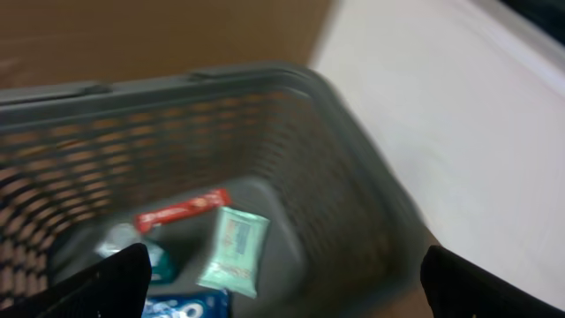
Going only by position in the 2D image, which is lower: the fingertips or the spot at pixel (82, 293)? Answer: The spot at pixel (82, 293)
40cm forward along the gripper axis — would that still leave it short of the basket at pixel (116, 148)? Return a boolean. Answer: False
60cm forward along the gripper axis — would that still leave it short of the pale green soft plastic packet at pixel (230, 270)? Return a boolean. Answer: False
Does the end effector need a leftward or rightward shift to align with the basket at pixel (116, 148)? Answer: Left
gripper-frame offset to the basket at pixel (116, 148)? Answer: Left 20.7cm, down 7.1cm and forward 25.1cm
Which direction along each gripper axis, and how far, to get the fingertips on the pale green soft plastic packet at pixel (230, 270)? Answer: Left 8.2cm, down 27.4cm and forward 24.8cm
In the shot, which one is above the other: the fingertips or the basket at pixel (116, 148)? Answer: The basket at pixel (116, 148)
